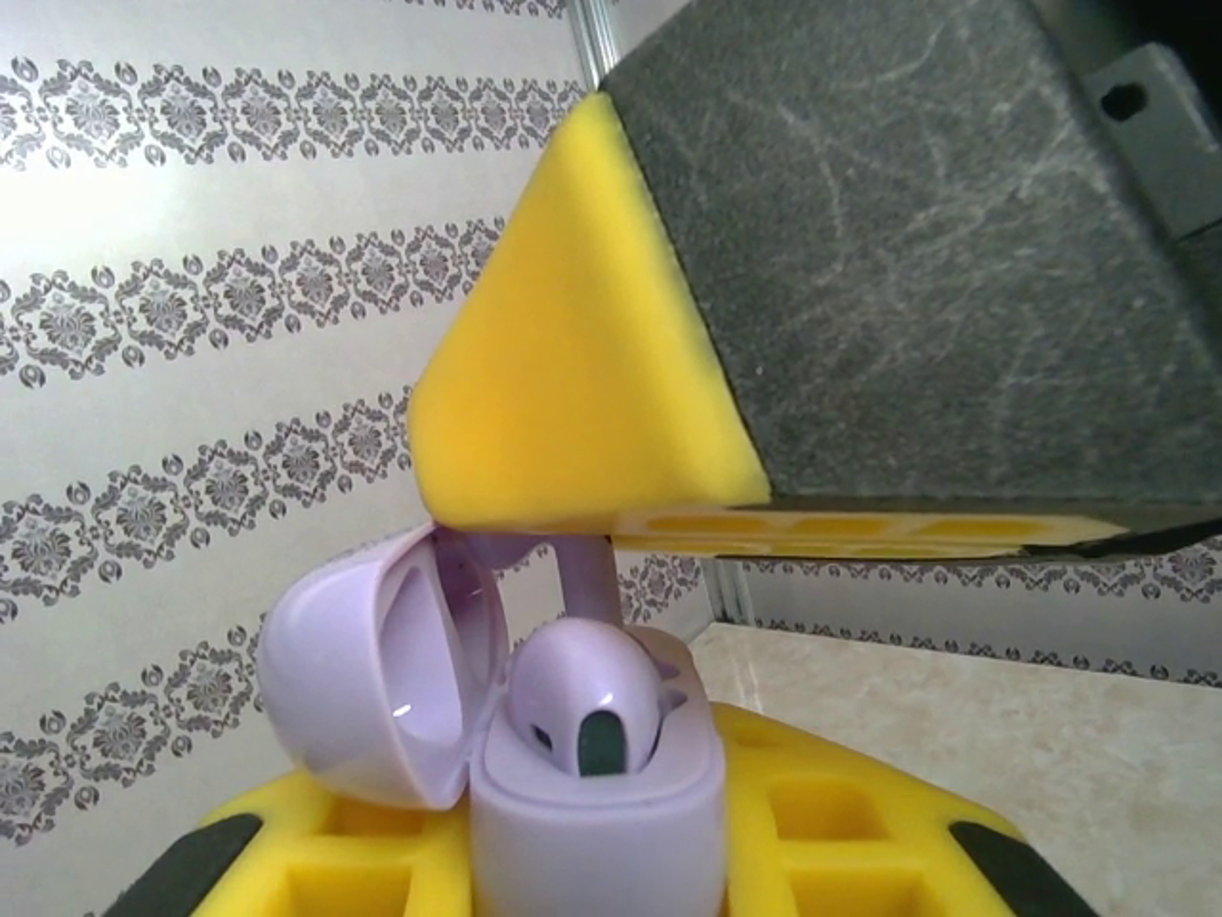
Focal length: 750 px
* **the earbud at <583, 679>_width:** 1.3 cm.
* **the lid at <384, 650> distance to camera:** 6.2 cm.
